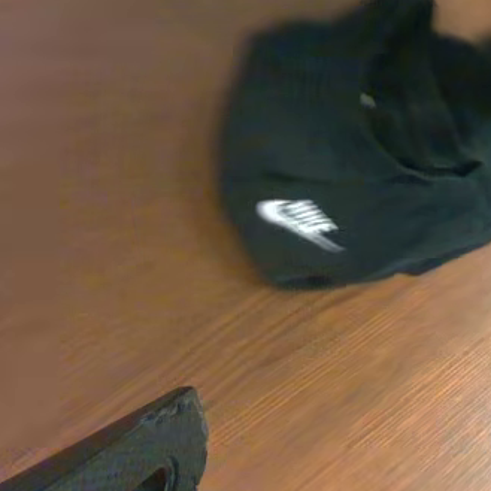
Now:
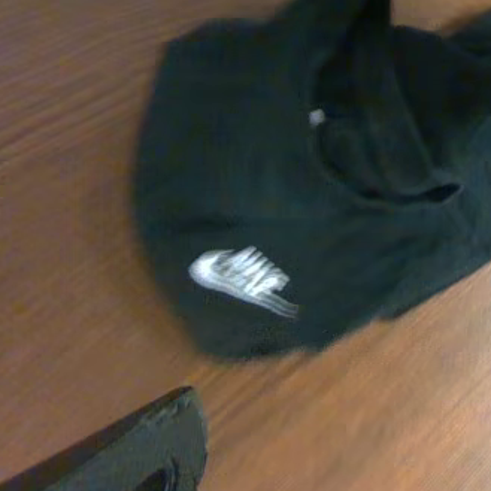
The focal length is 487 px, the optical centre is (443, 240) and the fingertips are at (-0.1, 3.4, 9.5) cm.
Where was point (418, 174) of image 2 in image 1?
[448, 151]
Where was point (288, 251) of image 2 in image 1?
[337, 205]
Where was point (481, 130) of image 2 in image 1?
out of view
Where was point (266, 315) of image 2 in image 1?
[316, 251]
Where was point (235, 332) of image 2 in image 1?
[288, 264]
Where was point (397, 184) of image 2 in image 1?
[430, 157]
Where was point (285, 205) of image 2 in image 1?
[337, 167]
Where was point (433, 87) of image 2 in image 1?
[464, 83]
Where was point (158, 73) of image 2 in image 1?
[246, 59]
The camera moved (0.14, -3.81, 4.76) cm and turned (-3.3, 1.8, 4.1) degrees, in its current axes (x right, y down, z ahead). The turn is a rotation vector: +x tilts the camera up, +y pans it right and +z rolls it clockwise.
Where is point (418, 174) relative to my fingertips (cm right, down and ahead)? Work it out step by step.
Same point in image 1: (448, 151)
Lens distortion: small
Corrected for the turn = (448, 151) rotated by (3.3, -1.8, -4.1) degrees = (425, 122)
Shift in y = 122 - 174 = -52 px
Pixels from centre = 122 - 240 = -118 px
Depth = (focal length · move down - pixels from centre · move ahead) / shift = (487 · (-3.81) - (-118) · 4.76) / (-52) = (-1855.47 - (-561.68)) / (-52) = -1293.79 / (-52) = 24.9 cm
Right of the camera = (x - centre x) · depth / focal length = (418 - 443) · 24.9 / 487 = -1.3 cm
Down from the camera = (y - centre y) · depth / focal length = (174 - 240) · 24.9 / 487 = -3.4 cm
From the fingertips = (right, down, depth) - fingertips = (-1.3, -3.4, 24.9) - (-0.1, 3.4, 9.5) = (-1.2, -6.8, 15.4) cm
Between the fingers? no
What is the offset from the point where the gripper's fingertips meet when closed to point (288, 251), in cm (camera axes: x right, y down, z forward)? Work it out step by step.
Same point in image 1: (337, 205)
Lens distortion: small
Corrected for the turn = (337, 205) rotated by (3.3, -1.8, -4.1) degrees = (317, 185)
Shift in y = 185 - 251 = -66 px
Pixels from centre = 185 - 240 = -55 px
Depth = (focal length · move down - pixels from centre · move ahead) / shift = (487 · (-3.81) - (-55) · 4.76) / (-66) = (-1855.47 - (-261.8)) / (-66) = -1593.67 / (-66) = 24.1 cm
Right of the camera = (x - centre x) · depth / focal length = (288 - 443) · 24.1 / 487 = -7.7 cm
Down from the camera = (y - centre y) · depth / focal length = (251 - 240) · 24.1 / 487 = 0.5 cm
From the fingertips = (right, down, depth) - fingertips = (-7.7, 0.5, 24.1) - (-0.1, 3.4, 9.5) = (-7.6, -2.9, 14.6) cm
Between the fingers? no
